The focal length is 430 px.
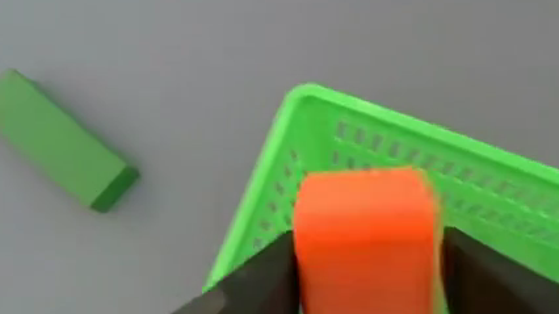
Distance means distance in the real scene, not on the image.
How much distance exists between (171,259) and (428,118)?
0.135 metres

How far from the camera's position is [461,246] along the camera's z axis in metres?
0.087

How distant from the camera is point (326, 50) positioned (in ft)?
0.699

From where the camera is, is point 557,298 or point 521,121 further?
point 521,121

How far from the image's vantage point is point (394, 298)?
0.269ft

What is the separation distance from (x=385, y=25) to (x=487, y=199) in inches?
4.08

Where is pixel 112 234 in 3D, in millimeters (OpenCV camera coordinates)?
(-73, 35, 197)

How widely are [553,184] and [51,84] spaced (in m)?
0.224

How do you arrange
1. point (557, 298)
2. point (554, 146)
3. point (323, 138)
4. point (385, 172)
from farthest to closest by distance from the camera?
point (554, 146), point (323, 138), point (385, 172), point (557, 298)

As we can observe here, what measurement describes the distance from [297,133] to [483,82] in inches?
4.42

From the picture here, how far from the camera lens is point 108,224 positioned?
19.8 cm

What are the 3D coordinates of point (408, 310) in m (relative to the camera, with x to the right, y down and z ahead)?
(0.026, 0.031, 0.082)

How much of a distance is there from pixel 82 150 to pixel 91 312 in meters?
0.069

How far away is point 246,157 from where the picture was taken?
0.660ft

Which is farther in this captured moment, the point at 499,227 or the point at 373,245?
the point at 499,227

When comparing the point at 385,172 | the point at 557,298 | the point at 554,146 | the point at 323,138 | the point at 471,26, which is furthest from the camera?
the point at 471,26

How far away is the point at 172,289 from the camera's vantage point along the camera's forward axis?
0.613ft

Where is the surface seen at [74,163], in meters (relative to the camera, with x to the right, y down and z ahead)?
(-0.087, 0.003, 0.193)

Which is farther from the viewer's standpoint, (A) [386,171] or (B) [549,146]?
(B) [549,146]

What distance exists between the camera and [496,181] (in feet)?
0.492

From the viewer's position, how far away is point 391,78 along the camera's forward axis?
0.206 meters

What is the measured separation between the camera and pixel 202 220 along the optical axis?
194mm

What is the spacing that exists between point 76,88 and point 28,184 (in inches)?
1.96
